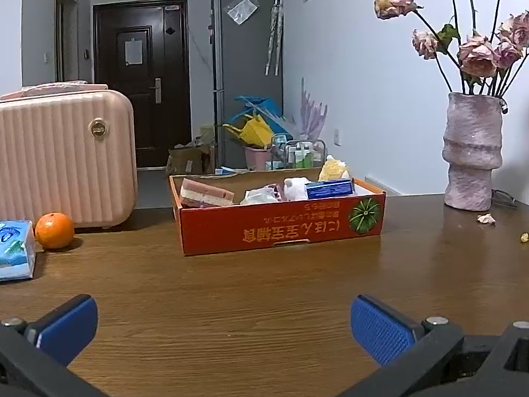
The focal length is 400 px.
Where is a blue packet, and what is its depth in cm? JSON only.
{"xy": [329, 188], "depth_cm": 62.4}
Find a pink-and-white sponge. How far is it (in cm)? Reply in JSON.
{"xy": [208, 193], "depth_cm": 56.0}
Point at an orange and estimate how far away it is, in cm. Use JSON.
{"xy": [55, 231], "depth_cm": 57.7}
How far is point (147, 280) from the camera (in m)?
0.497
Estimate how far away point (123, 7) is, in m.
4.425
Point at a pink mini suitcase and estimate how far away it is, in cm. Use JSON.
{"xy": [49, 158], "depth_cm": 61.8}
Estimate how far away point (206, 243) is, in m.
0.567
